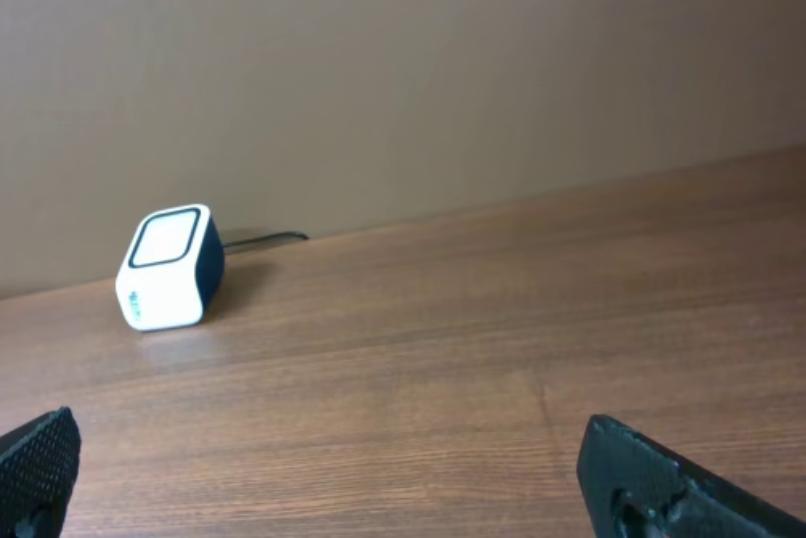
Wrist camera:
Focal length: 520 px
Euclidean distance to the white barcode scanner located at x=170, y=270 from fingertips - 44.4 cm
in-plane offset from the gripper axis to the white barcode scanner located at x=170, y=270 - 15.8 cm to the left, 16.2 cm down
